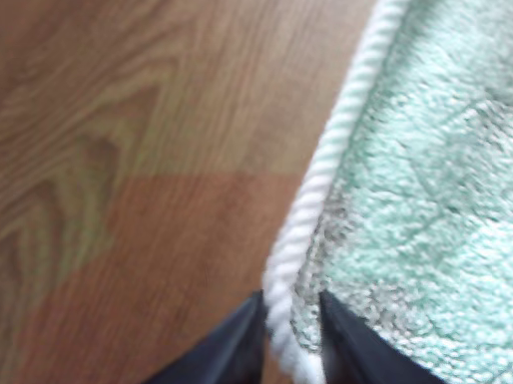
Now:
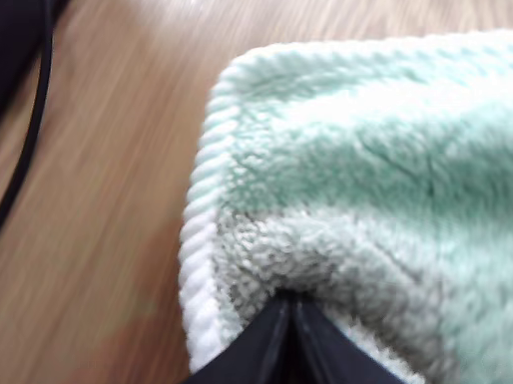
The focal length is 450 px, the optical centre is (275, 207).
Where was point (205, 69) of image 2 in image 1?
out of view
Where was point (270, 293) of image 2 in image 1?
moved
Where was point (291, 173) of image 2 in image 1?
out of view
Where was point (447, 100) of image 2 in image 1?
out of view
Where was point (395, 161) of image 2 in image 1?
out of view
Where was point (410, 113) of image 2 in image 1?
out of view
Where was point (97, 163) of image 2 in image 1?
out of view
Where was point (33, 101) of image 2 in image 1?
out of view
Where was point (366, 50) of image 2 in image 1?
out of view
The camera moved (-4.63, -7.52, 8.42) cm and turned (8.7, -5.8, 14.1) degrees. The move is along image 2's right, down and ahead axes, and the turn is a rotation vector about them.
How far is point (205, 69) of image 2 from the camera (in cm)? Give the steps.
Same point in image 1: out of view, so can't triangulate
Estimated depth ≈ 17.3 cm
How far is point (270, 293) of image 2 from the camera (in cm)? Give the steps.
Same point in image 1: it moved, so can't triangulate
Estimated depth ≈ 12.0 cm
